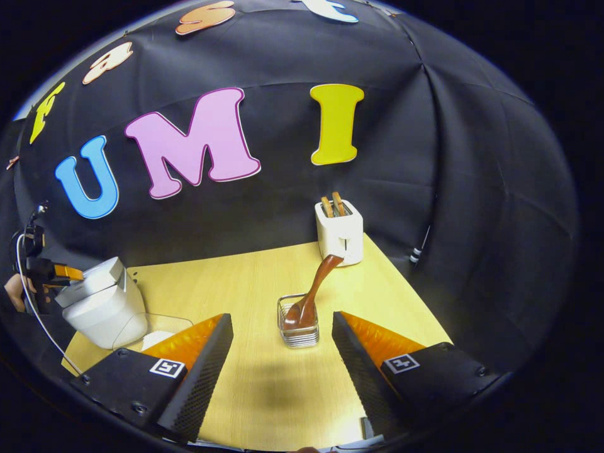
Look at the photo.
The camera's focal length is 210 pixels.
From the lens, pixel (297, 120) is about 0.50 m away.
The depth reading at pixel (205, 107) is 0.40 m.
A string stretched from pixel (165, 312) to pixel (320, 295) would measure 0.47 m.
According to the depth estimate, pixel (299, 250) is 0.75 m from the camera.
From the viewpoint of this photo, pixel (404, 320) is 0.39 m away.
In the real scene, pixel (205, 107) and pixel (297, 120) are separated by 0.26 m, point to point.
